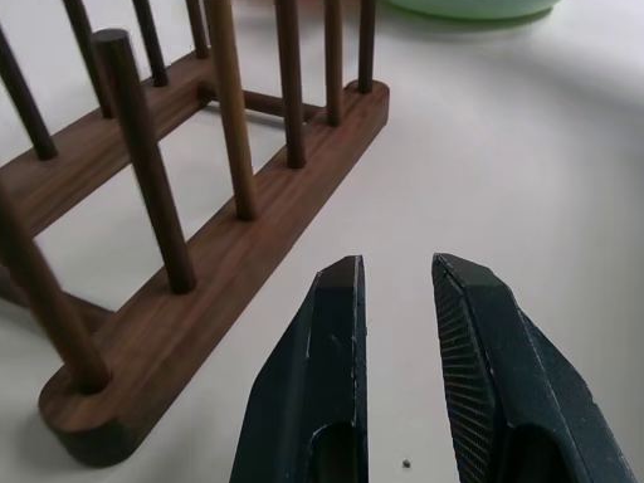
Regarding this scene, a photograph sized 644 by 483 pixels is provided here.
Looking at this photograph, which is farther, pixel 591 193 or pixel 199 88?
pixel 199 88

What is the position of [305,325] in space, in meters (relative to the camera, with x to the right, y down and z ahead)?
(-0.002, 0.013, 0.075)

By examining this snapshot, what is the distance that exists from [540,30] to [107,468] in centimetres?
39.8

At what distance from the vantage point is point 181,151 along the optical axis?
252mm

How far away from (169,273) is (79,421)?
0.149 feet

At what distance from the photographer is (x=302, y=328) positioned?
7.5 cm

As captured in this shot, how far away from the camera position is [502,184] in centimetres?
22.8

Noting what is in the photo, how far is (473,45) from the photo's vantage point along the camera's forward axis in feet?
1.14

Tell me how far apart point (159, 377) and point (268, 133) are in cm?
15.4

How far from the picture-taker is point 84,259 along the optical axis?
0.20 meters

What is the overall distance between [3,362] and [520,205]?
204 millimetres

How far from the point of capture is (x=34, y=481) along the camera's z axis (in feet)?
0.44

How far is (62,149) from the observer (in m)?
0.22

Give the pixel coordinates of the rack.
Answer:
(203, 177)

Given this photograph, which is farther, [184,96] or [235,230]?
[184,96]

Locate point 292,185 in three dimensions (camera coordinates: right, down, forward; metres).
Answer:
(-0.012, -0.022, 0.199)

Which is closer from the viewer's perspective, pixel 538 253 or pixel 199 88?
pixel 538 253

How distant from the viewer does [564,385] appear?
6.4 centimetres
